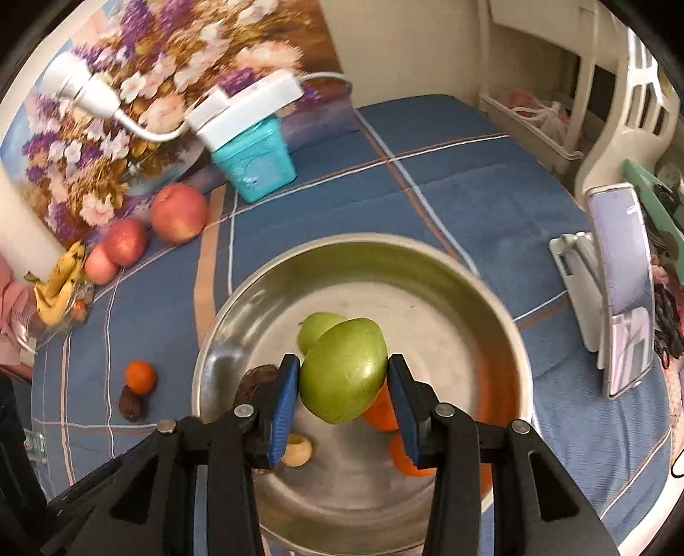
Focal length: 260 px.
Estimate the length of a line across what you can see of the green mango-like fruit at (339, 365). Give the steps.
Actual span ≈ 3.7 cm
Endpoints: (311, 347), (379, 391)
Apparent span = sqrt((379 - 311)^2 + (391 - 347)^2) = 81 px
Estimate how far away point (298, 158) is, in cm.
31.2
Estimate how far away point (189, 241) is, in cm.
28.2
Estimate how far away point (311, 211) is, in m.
0.255
